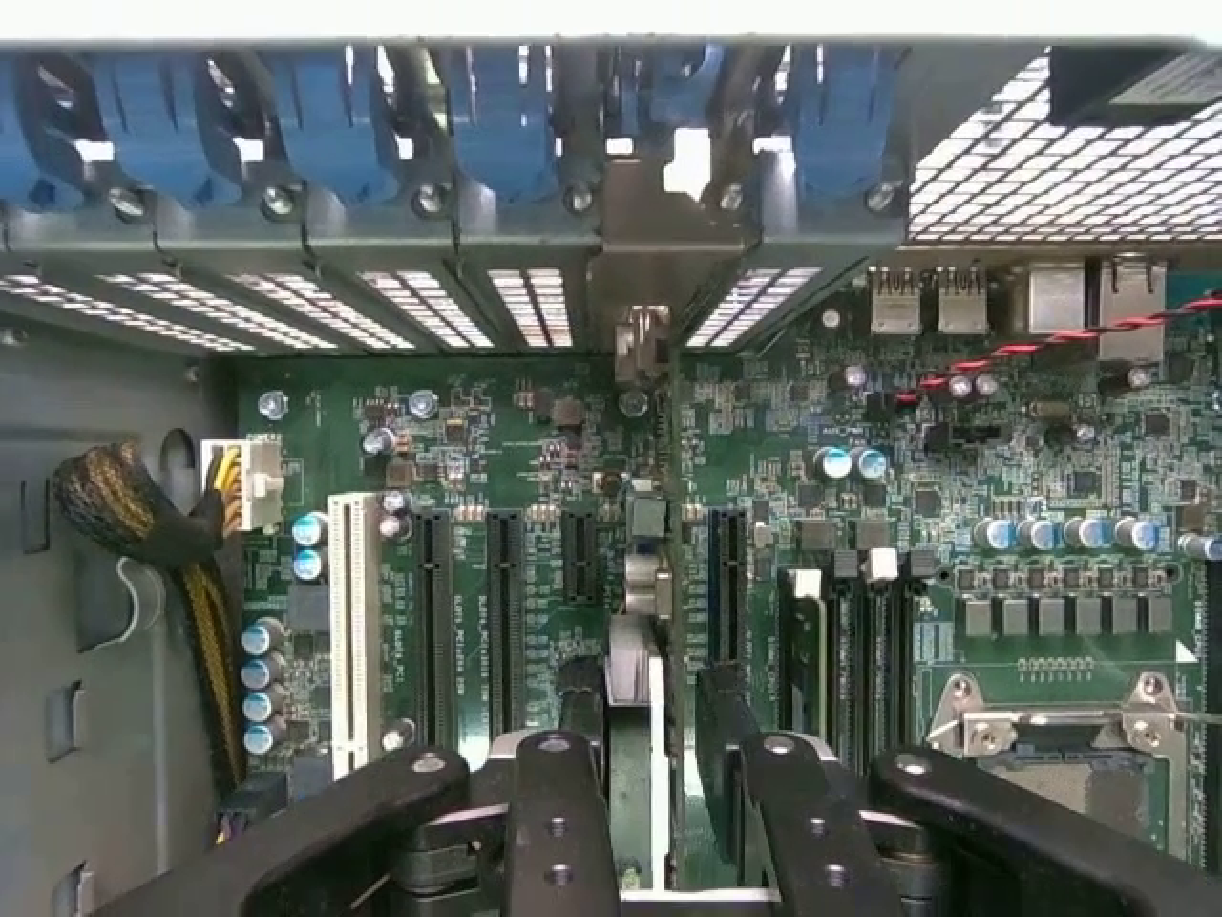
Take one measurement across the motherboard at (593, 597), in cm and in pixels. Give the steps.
True size ~ 27.3 cm
Opposite edges: (247, 615), (1205, 567)
Apparent size = sqrt((1205 - 247)**2 + (615 - 567)**2) = 959 px
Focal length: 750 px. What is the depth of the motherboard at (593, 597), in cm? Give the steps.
Depth = focal length * true size / apparent size = 750 * 27.3 / 959 = 21.4 cm
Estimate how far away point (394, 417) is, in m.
0.21
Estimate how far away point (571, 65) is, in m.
0.09
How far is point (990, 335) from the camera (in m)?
0.20
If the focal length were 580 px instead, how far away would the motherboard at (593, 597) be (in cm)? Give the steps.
Depth = focal length * true size / apparent size = 580 * 27.3 / 959 = 16.5 cm
